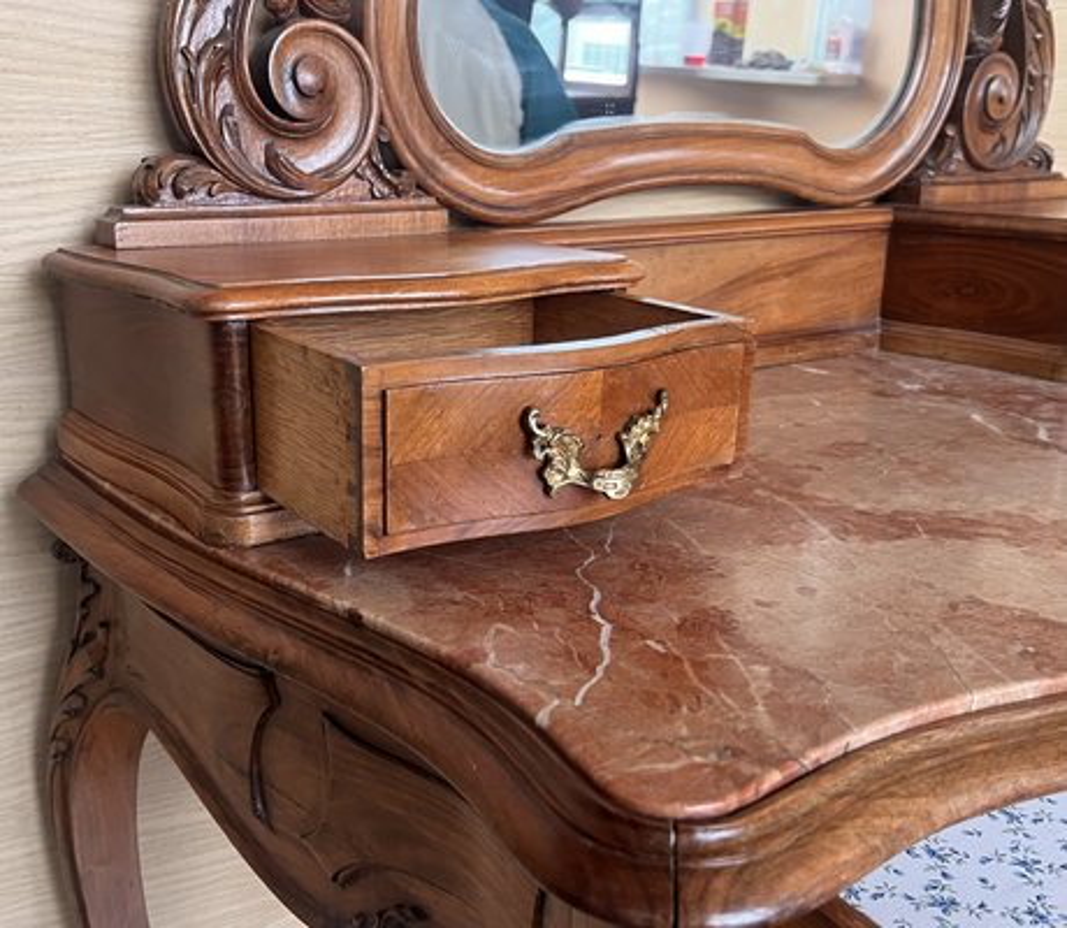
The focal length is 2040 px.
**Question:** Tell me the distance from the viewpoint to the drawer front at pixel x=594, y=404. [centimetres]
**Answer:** 129.4 cm

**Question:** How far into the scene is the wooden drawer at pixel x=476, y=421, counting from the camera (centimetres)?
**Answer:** 125.0 cm

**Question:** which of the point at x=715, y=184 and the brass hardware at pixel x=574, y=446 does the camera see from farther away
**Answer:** the point at x=715, y=184

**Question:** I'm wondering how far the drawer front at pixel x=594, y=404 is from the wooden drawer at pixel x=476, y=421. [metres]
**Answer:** 0.087 m

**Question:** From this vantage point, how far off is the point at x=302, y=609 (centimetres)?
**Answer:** 127.2 cm

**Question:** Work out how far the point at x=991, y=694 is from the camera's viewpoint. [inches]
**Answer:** 45.4 in

